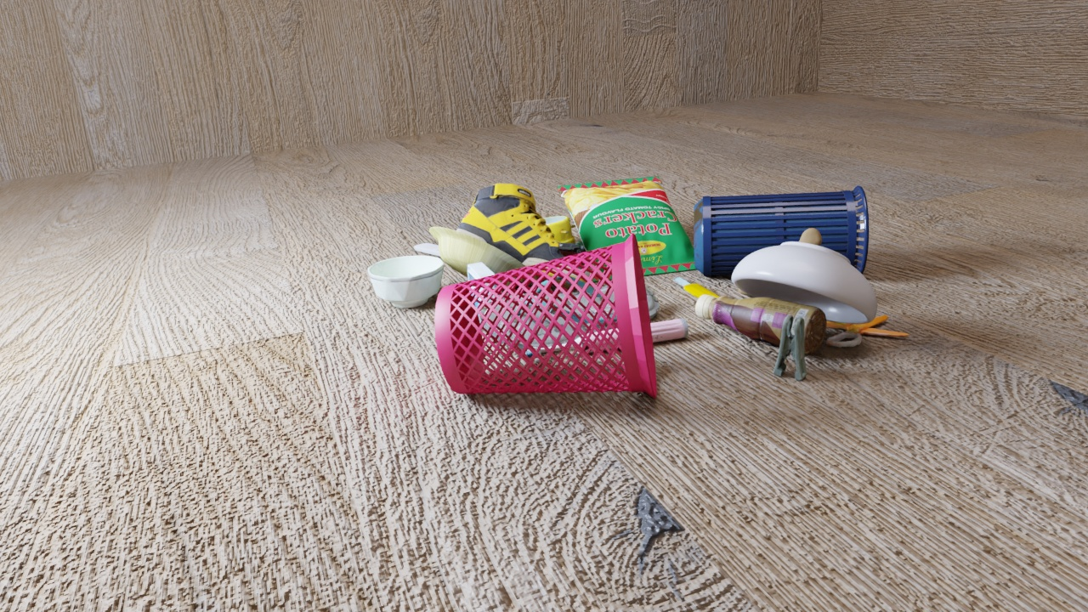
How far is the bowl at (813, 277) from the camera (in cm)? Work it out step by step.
Opposite edges: (734, 267), (877, 309)
Real size across the line of sight ≈ 18.5 cm
Size in the image = √((877 - 734)² + (309 - 267)²) = 149 px
Focal length ≈ 780 px
Depth = focal length × real size / size in the image = 780 × 18.5 / 149 = 96.8 cm
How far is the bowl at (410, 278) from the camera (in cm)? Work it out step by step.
Opposite edges: (367, 275), (443, 275)
Real size across the line of sight ≈ 11.7 cm
Size in the image = 443 - 367 = 76 px
Depth = focal length × real size / size in the image = 780 × 11.7 / 76 = 120.1 cm
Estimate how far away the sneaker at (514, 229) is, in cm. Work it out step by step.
Opposite edges: (478, 192), (584, 250)
Real size across the line of sight ≈ 19.1 cm
Size in the image = √((584 - 478)² + (250 - 192)²) = 121 px
Depth = focal length × real size / size in the image = 780 × 19.1 / 121 = 123.1 cm
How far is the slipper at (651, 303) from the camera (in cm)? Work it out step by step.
Opposite edges: (477, 264), (678, 331)
Real size across the line of sight ≈ 28.5 cm
Size in the image = √((678 - 477)² + (331 - 264)²) = 212 px
Depth = focal length × real size / size in the image = 780 × 28.5 / 212 = 104.9 cm
